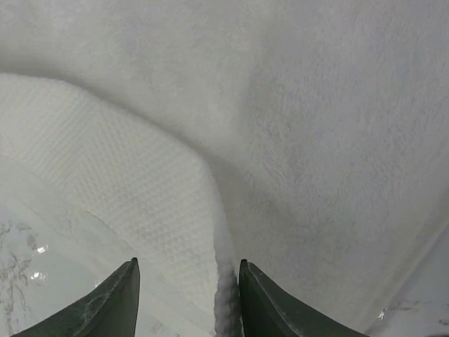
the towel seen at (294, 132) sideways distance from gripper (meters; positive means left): -0.051
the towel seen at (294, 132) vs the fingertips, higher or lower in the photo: higher
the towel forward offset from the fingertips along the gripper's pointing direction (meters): 0.067
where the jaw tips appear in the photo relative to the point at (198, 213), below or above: below
